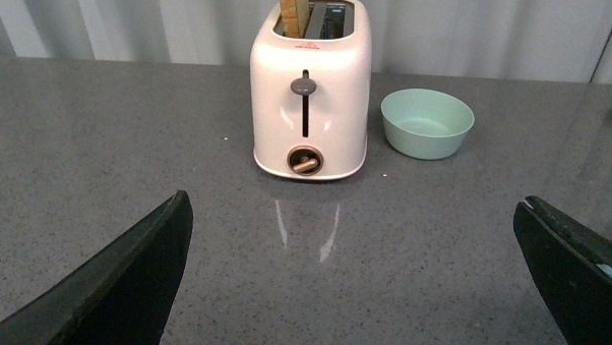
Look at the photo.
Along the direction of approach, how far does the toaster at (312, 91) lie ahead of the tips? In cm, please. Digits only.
26.5
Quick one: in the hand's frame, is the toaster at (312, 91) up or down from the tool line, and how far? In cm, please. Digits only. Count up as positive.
-9.4
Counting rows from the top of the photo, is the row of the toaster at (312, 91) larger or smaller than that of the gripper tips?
smaller
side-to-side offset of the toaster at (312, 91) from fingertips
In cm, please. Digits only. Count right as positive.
-0.9
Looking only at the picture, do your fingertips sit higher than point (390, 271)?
yes
